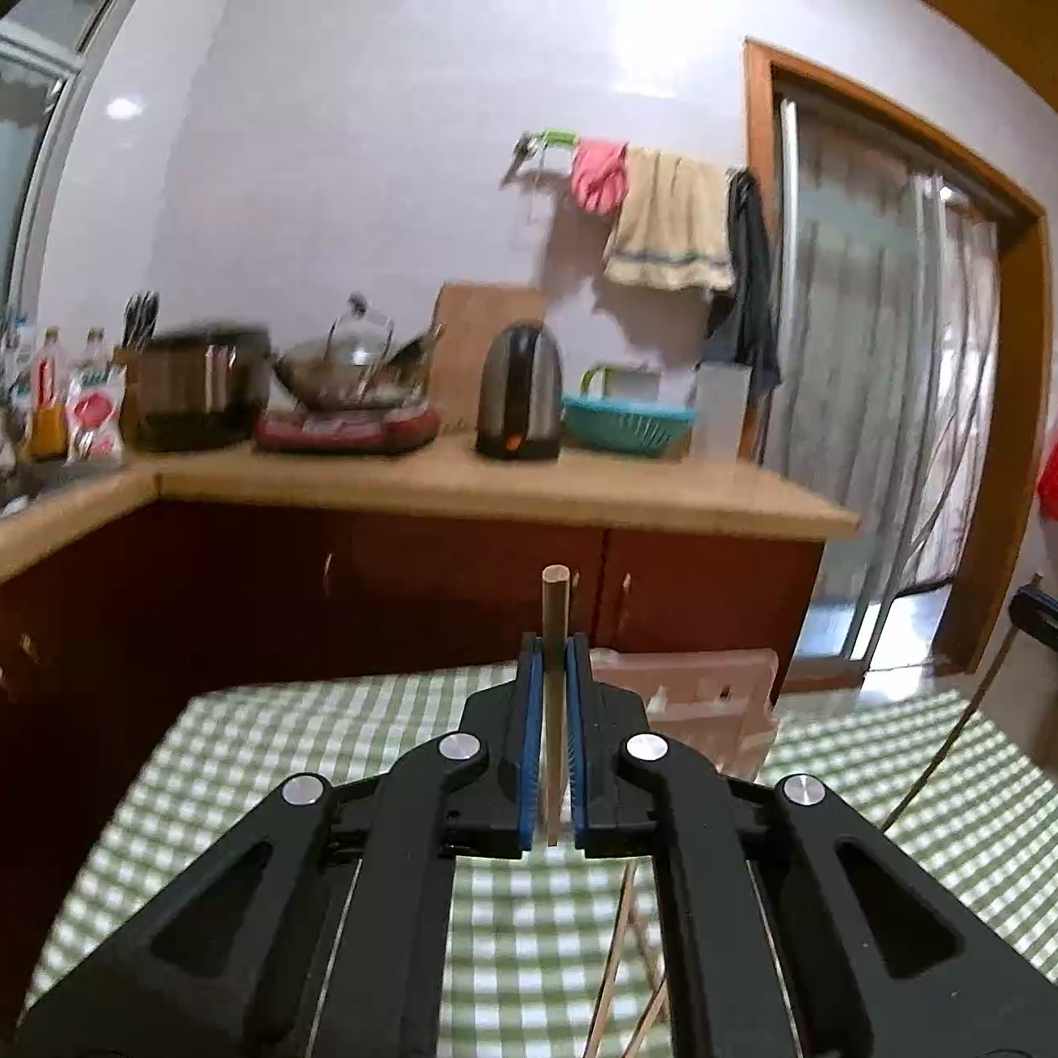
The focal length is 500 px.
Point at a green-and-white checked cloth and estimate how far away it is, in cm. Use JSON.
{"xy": [539, 932], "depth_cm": 26.2}
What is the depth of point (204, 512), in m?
0.64
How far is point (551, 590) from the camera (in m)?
0.11
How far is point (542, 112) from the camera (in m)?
0.95
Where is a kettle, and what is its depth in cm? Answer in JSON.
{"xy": [521, 391], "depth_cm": 77.2}
